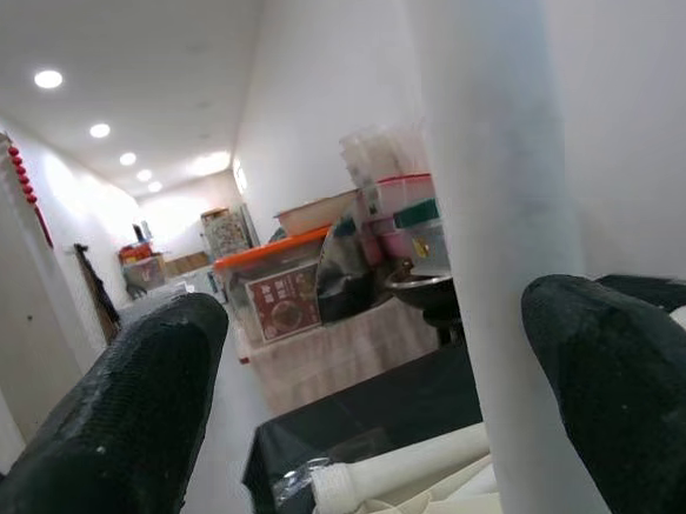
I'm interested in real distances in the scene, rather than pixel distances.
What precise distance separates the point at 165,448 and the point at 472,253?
7.6cm

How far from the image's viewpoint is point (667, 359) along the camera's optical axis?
6.6 cm

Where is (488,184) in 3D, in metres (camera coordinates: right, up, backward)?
(0.032, 0.016, -0.105)

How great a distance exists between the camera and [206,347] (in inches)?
3.31

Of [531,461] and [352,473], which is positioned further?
[352,473]

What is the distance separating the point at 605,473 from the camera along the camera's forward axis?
2.80 inches

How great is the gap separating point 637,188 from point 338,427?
2.271ft

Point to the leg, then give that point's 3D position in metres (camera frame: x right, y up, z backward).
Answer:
[492,207], at (0.033, 0.011, -0.105)

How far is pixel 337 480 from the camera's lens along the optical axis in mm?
478

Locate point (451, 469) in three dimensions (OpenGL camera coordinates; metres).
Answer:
(0.112, -0.222, -0.494)

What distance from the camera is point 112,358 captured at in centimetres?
7.1

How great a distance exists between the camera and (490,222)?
0.105 metres

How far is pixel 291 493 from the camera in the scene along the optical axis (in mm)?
576

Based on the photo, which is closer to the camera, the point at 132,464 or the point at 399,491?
the point at 132,464

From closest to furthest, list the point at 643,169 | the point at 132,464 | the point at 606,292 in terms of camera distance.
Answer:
the point at 132,464 → the point at 606,292 → the point at 643,169

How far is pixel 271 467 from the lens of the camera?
26.04 inches

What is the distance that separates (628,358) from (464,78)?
65 millimetres
